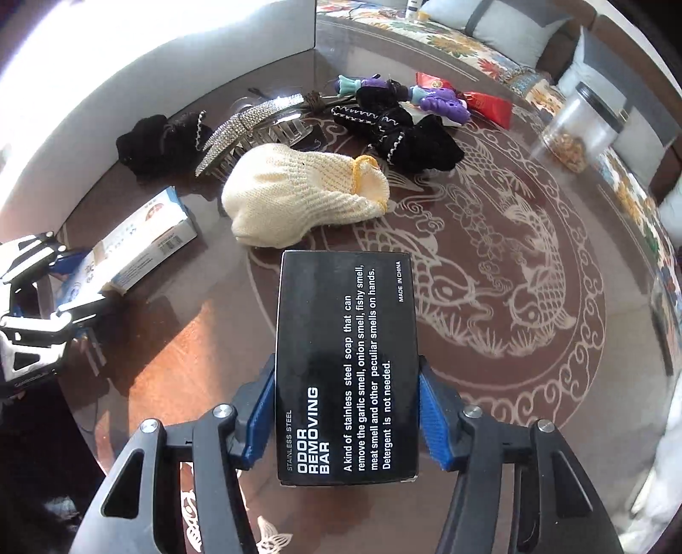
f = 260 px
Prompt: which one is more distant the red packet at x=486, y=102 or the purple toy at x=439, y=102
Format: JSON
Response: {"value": "red packet"}

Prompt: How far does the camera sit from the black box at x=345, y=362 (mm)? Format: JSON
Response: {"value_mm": 94}

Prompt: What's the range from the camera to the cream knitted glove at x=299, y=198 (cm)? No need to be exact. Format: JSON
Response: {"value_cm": 13}

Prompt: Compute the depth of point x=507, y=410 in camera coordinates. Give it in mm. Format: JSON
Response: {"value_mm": 142}

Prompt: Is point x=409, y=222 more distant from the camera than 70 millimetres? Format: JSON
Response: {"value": true}

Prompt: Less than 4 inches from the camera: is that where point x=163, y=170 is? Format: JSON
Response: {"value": false}

